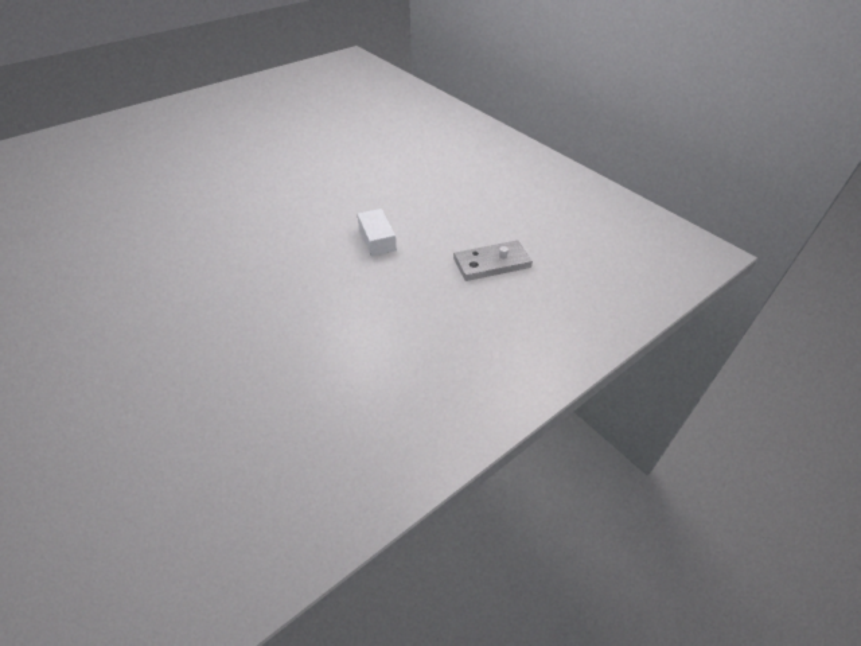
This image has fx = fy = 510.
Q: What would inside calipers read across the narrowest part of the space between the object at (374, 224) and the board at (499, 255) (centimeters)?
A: roughly 8.8 cm
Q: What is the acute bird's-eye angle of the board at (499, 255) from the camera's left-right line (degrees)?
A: roughly 17 deg
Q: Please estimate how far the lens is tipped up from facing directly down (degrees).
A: roughly 43 deg
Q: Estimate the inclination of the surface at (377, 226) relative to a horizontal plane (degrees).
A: roughly 0 deg
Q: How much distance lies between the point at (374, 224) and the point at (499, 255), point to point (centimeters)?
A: roughly 19.5 cm
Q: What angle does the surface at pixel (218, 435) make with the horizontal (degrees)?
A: roughly 0 deg
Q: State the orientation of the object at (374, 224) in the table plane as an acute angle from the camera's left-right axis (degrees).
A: roughly 70 deg
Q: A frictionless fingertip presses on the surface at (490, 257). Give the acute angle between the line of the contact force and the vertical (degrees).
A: roughly 0 deg
